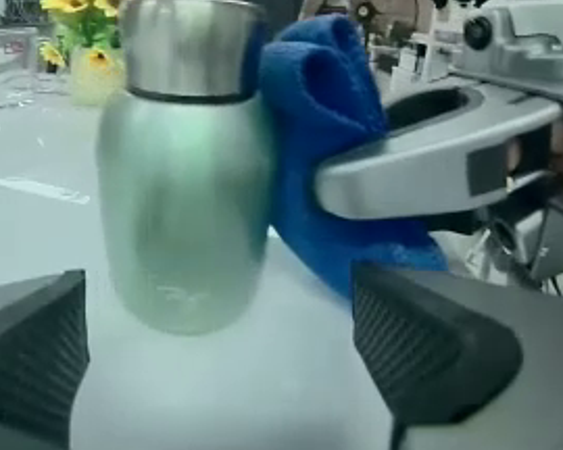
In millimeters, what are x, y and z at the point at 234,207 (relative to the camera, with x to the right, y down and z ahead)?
(-15, -6, 106)

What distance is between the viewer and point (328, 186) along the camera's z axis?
0.397 feet

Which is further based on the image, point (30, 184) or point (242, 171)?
point (30, 184)

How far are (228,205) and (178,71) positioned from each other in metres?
0.046

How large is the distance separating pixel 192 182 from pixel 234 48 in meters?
0.043

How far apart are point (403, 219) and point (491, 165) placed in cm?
4.1

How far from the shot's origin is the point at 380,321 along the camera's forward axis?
0.308 ft

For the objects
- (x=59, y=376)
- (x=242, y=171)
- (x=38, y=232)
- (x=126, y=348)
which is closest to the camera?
(x=59, y=376)

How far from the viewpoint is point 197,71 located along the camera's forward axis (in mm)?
81

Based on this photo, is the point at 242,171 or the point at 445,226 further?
the point at 445,226

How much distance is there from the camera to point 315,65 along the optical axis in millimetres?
94

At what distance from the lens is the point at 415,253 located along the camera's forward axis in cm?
14.6

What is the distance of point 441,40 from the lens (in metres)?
1.756

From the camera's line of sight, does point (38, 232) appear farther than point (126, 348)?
Yes

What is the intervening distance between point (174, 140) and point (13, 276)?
132 mm

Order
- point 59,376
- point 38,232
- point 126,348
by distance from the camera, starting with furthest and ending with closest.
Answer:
point 38,232 → point 126,348 → point 59,376

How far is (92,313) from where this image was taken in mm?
137

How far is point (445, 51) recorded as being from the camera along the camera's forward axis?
174.4 centimetres

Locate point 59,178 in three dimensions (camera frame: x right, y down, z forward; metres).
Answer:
(-0.173, -0.026, 0.211)

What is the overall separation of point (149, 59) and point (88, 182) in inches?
7.00

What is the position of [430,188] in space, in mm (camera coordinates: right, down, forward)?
(54, -11, 114)

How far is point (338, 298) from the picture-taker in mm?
175

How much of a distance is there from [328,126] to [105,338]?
128 mm
